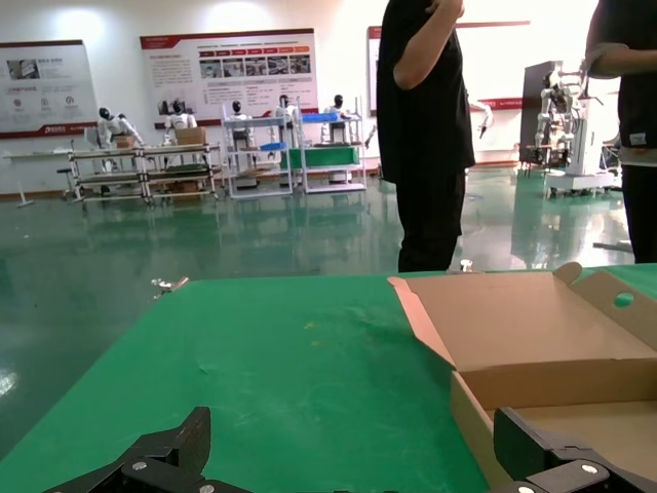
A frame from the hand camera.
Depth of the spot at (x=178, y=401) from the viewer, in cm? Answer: 45.7 centimeters
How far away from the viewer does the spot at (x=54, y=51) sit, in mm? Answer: 5241 millimeters
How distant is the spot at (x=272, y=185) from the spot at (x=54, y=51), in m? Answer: 3.329 meters
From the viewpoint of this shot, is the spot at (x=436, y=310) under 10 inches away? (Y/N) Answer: N
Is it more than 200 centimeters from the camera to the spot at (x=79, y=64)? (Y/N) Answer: Y
